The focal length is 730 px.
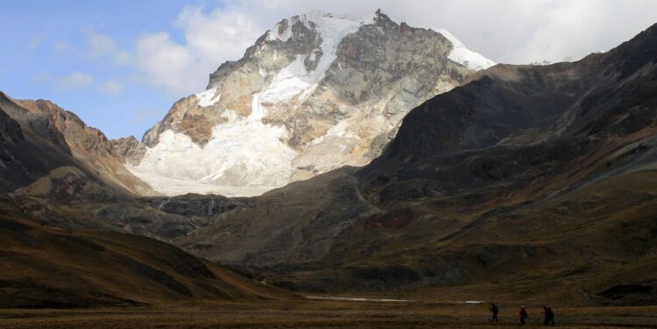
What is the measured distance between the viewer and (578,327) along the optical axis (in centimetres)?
4900

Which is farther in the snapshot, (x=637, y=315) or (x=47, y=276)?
(x=47, y=276)

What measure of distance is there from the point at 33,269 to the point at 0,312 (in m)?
17.2

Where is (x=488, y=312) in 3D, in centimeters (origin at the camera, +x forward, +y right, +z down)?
(6738, 1472, 1364)

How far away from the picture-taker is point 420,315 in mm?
63094

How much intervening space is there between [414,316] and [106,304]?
100 ft

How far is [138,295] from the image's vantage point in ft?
258

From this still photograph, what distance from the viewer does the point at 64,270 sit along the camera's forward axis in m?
78.3

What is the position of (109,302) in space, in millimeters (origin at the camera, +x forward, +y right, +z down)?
(72312, -21692, 13596)

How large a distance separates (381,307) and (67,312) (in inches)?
1287

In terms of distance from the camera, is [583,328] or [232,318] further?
[232,318]

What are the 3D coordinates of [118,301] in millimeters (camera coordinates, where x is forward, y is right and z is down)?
(72875, -20901, 13614)

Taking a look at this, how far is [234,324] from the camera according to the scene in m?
52.4

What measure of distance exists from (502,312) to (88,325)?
37215mm

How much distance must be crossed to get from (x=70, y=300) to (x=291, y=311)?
21483 millimetres

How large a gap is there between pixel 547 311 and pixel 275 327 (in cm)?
1937

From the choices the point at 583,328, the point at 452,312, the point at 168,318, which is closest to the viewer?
the point at 583,328

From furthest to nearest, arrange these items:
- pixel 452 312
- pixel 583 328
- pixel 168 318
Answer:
pixel 452 312
pixel 168 318
pixel 583 328

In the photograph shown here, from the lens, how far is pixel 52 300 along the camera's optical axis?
70.1 meters

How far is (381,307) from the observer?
79375 mm

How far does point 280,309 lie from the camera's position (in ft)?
256

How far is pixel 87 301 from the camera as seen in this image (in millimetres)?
71375
